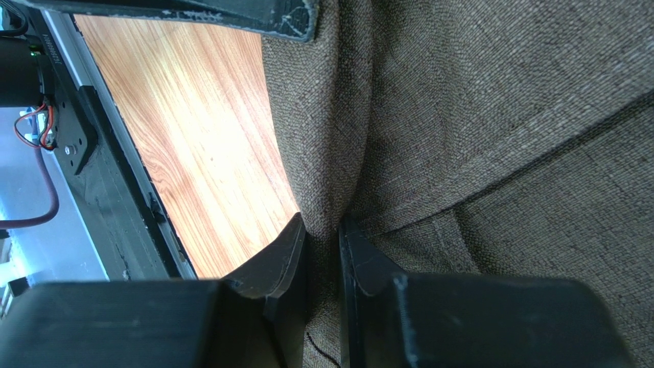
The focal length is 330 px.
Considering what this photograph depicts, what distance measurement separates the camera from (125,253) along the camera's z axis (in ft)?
1.017

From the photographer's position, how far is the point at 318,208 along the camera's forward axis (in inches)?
4.75

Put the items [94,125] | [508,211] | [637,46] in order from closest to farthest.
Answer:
[637,46], [508,211], [94,125]

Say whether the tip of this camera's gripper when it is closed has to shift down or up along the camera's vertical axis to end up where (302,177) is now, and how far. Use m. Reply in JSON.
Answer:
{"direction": "up", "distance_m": 0.019}

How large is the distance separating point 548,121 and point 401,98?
4.7 centimetres

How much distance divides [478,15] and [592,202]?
0.217ft

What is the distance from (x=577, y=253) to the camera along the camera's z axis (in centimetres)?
10.0

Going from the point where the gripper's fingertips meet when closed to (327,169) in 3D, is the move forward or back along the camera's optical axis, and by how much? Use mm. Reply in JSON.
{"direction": "back", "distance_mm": 32}

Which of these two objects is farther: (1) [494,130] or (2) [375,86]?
(2) [375,86]

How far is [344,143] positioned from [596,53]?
77 mm

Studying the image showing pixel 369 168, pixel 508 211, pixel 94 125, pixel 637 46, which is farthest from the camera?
pixel 94 125

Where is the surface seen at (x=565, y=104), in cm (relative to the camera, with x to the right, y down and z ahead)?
(7.0, -2.3, 9.4)

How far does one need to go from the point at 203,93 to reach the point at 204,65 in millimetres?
16

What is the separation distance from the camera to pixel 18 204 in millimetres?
530

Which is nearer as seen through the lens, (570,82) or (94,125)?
(570,82)

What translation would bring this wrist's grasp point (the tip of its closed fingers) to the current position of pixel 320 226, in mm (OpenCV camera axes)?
(0, -1, -27)

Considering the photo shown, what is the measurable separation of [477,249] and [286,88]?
0.294ft

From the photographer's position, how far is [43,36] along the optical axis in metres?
0.308

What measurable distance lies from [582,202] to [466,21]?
0.066 metres

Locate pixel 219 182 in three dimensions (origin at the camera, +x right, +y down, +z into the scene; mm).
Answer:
(-65, 0, 207)

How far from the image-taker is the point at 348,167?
126mm

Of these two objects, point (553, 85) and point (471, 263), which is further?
point (471, 263)

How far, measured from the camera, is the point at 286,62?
0.116 m

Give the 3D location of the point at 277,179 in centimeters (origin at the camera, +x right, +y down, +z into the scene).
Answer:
(-2.5, -0.2, 17.7)

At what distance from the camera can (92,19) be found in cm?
26.2

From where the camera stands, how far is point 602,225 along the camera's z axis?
9.5cm

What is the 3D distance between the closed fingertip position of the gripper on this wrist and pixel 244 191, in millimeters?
66
